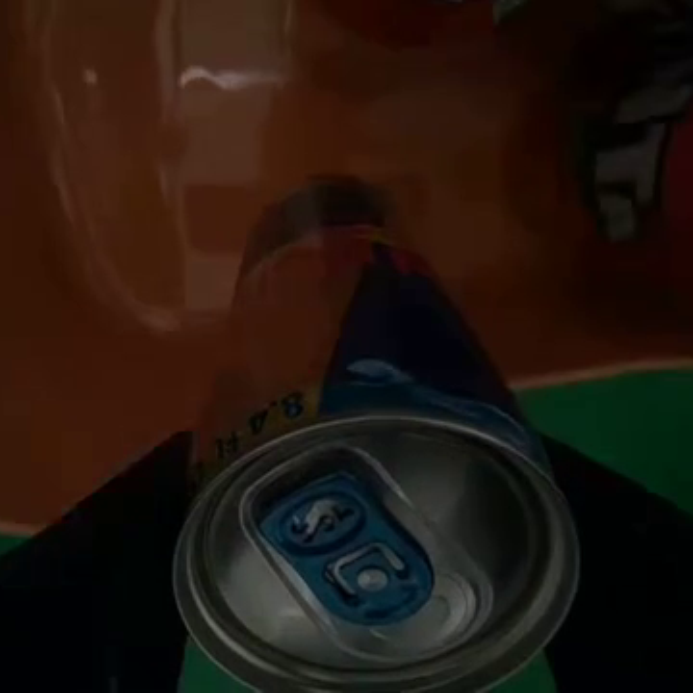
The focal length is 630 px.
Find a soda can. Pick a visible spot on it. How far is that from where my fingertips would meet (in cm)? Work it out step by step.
Where the fingertips would meet: at (341, 457), depth ≈ 10.9 cm
Soda can: at (378, 549), depth ≈ 8.2 cm
Ahead = object depth − fingertip depth = 8.2 − 10.9 = -2.7 cm
Right of the fingertips ≈ 0.2 cm
Down from the fingertips ≈ 0.7 cm
Distance = √(ahead² + right² + down²) = √((-2.7)² + 0.2² + 0.7²) = 2.8 cm
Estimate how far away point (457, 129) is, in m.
0.239
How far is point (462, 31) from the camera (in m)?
0.223
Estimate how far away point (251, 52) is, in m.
0.232
